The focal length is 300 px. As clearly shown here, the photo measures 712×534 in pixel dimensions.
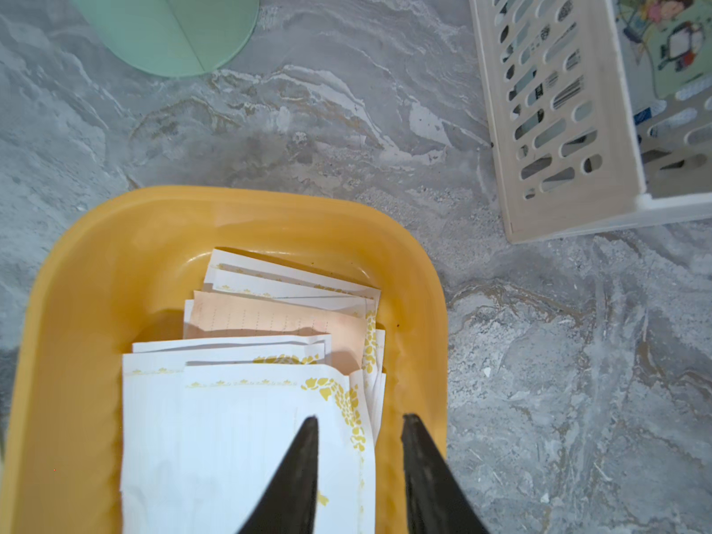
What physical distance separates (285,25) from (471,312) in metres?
0.222

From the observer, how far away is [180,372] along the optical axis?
16.2 centimetres

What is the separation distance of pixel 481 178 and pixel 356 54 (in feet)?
0.392

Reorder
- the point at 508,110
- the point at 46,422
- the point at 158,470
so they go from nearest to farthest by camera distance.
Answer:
1. the point at 46,422
2. the point at 158,470
3. the point at 508,110

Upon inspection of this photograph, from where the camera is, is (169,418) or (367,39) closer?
(169,418)

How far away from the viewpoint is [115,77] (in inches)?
7.54

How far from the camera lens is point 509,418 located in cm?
19.6

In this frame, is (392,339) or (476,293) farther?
(476,293)

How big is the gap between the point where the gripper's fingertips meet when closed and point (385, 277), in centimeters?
9.5

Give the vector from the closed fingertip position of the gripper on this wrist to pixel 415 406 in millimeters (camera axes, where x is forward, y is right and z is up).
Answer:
(57, 27, -17)

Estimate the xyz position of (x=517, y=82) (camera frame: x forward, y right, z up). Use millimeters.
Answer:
(182, 102, 108)

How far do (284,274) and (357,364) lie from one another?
0.066 meters

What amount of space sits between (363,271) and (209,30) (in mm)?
156

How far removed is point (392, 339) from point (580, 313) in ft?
0.460

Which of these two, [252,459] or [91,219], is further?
[252,459]

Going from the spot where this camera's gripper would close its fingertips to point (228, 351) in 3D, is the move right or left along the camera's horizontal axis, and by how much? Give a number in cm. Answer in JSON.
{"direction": "left", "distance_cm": 7.3}

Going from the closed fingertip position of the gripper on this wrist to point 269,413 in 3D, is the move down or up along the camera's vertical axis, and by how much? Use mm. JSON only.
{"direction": "down", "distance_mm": 27}

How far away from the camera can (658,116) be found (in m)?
0.173

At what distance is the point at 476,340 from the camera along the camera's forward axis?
0.198m

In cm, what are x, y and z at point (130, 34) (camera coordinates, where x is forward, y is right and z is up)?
(16.3, -12.2, 11.7)

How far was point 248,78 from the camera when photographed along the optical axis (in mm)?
199

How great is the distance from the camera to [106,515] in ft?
0.480

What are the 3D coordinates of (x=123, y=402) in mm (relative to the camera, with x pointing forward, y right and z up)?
(155, -118, -64)

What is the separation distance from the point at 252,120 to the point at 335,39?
7.9 centimetres

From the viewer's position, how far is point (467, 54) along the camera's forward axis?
214mm

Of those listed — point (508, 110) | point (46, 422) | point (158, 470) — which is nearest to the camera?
point (46, 422)

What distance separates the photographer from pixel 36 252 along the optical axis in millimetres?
180
